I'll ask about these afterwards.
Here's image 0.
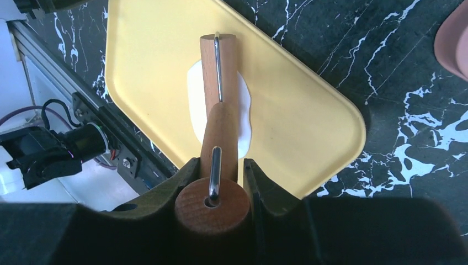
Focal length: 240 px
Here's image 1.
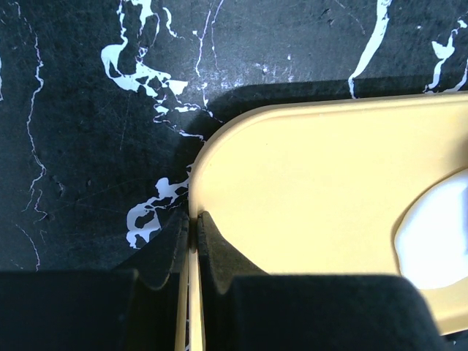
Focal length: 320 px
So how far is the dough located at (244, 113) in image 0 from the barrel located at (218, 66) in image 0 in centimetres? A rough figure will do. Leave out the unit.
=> 7
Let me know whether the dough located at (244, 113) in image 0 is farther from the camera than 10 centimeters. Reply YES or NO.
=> YES.
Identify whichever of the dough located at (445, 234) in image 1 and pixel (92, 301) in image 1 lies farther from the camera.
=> dough located at (445, 234) in image 1
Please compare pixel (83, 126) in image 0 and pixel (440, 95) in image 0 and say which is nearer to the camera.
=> pixel (440, 95) in image 0
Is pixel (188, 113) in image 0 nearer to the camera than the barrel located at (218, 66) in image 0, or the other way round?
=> barrel located at (218, 66) in image 0
